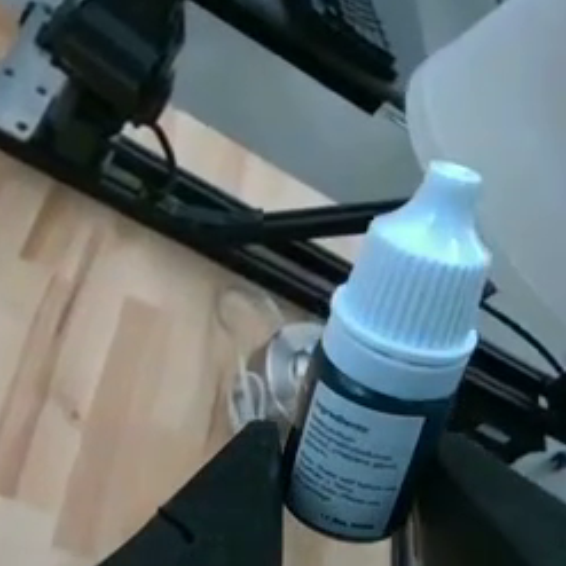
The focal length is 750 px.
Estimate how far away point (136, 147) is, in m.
0.665
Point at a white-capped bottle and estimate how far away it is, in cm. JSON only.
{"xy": [379, 370], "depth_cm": 8.3}
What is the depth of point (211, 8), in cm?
86.4
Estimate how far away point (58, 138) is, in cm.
60.7
